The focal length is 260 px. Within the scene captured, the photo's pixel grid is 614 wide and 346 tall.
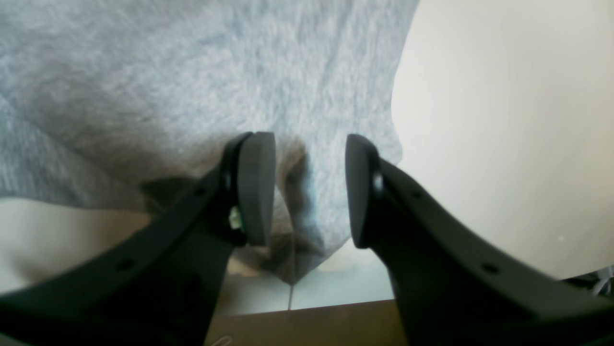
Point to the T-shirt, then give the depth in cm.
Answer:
(167,87), 10.7 cm

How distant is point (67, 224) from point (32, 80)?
5.5 centimetres

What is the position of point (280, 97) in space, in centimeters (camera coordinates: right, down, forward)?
(-1.3, -3.6, 12.4)

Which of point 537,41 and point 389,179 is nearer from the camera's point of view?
point 389,179

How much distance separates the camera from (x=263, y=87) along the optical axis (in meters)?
0.12

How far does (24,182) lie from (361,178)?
0.12 m

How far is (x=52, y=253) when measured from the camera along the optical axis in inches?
4.15

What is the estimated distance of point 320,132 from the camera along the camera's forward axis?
5.35 inches

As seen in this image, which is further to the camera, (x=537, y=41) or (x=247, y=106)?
(x=537, y=41)

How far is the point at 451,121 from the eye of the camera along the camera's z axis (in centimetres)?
16.6

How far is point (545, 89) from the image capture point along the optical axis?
0.632 feet

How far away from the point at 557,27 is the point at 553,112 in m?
0.06

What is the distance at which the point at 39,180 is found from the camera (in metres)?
0.10

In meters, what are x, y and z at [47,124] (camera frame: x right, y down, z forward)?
(-0.096, -0.018, 0.096)

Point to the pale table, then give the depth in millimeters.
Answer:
(503, 135), 186 millimeters

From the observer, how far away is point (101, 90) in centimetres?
9.9

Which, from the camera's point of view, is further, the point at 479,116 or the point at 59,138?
the point at 479,116

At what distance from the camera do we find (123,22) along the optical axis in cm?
9.7

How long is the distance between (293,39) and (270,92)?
0.088 ft
